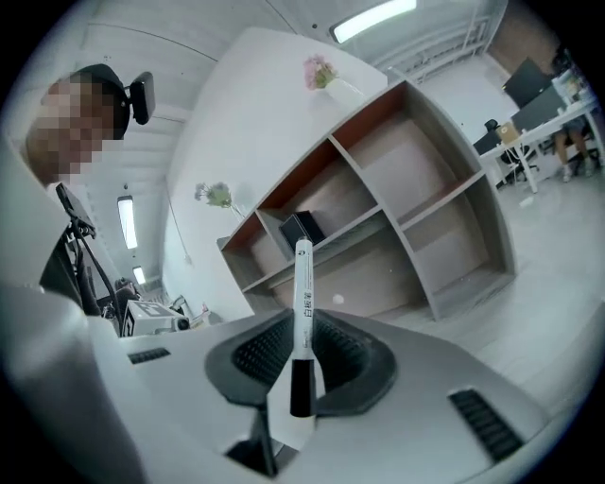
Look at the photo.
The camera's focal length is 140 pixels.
Need the closer of pixel (208, 319) and pixel (267, 145) to the camera.
Should be pixel (267, 145).

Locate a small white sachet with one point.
I don't see the small white sachet anywhere in the frame.

Locate a black box with one point.
(300, 227)

